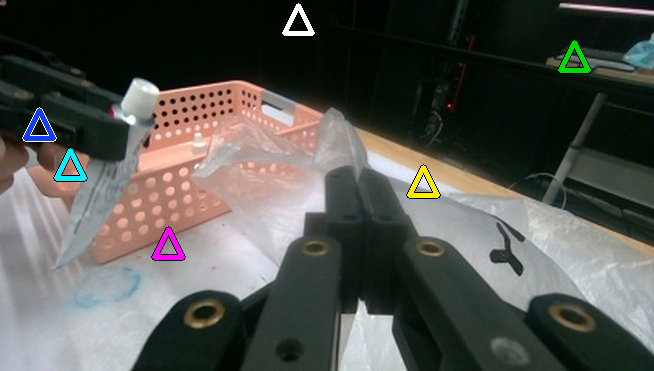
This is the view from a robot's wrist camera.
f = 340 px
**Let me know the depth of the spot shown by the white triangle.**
The spot shown by the white triangle appears at a camera distance of 1.472 meters.

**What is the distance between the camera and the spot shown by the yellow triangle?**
The range from the camera to the spot shown by the yellow triangle is 0.475 meters.

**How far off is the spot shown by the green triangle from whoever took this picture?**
The camera is separated from the spot shown by the green triangle by 1.073 meters.

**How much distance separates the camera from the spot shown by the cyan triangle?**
The depth of the spot shown by the cyan triangle is 0.406 meters.

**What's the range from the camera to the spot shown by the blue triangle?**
The spot shown by the blue triangle has a depth from the camera of 0.163 meters.

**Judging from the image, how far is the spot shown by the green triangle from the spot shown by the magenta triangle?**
The distance from the spot shown by the green triangle to the spot shown by the magenta triangle is 1.300 meters.

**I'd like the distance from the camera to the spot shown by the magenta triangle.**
In camera coordinates, the spot shown by the magenta triangle has a depth of 0.329 meters.

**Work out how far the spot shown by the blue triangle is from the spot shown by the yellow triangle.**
The spot shown by the yellow triangle lies at a distance from the spot shown by the blue triangle of about 0.419 meters.

